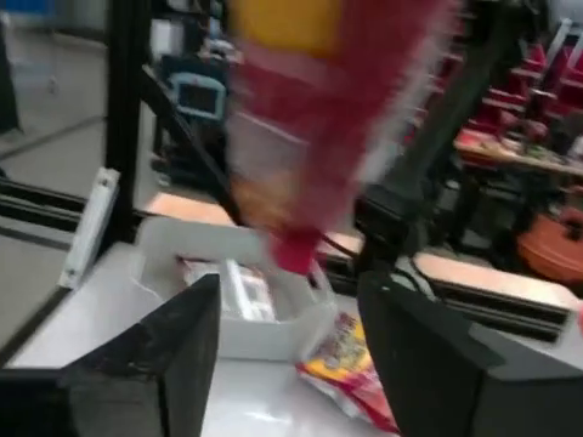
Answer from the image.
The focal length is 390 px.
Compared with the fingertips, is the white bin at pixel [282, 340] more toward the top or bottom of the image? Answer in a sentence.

The white bin at pixel [282, 340] is closer to the bottom edge than the fingertips.

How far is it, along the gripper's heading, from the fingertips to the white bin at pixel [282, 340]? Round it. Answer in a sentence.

It's 23 cm.

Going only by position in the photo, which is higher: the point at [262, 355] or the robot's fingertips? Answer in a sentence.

In the photo, the robot's fingertips appear higher than the point at [262, 355].

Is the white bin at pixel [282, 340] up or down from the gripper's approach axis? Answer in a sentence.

It's down in the gripper's frame.

